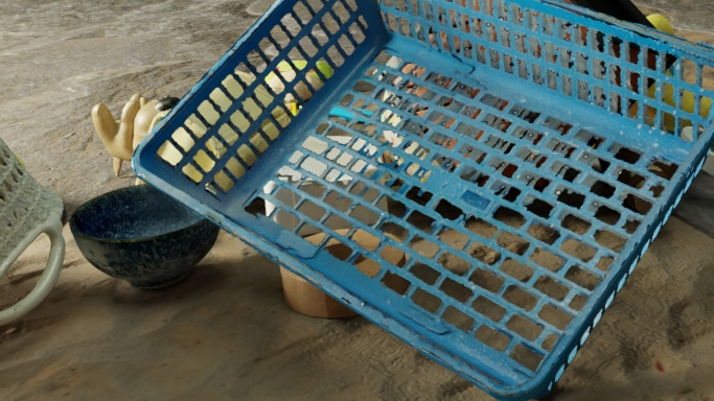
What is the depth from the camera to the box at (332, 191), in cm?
84.6
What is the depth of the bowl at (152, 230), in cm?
75.2
